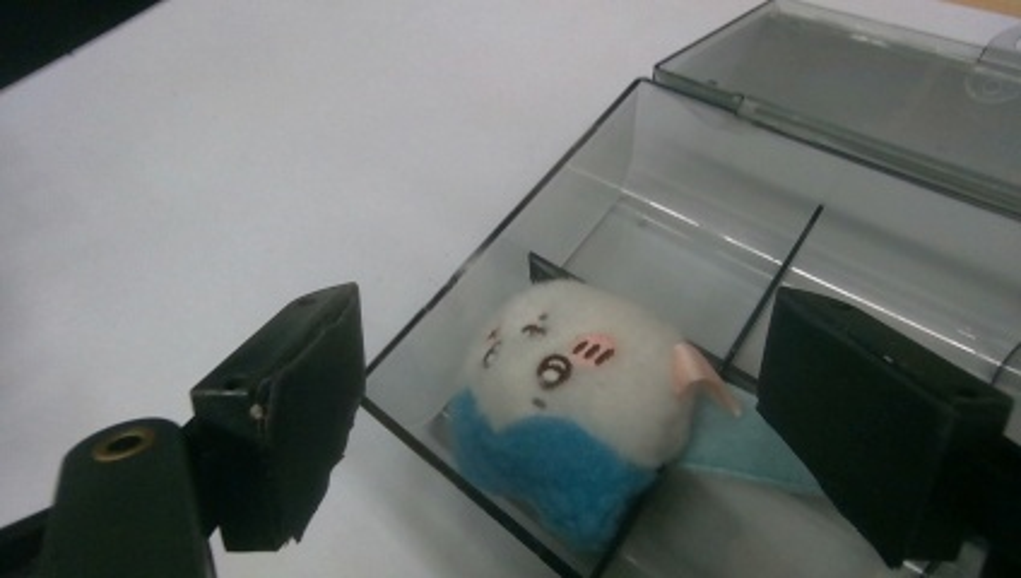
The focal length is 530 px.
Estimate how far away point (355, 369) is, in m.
0.089
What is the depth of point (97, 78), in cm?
27.7
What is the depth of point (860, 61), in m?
0.214
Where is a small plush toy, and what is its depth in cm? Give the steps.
Location: (586, 376)
Edge pixels: (492, 322), (650, 483)
Size in pixels = √((650 - 492)² + (483 - 322)²) = 226 px
True size ≈ 5.0 cm
Depth = focal length · true size / size in pixels = 530 · 5.0 / 226 = 11.7 cm
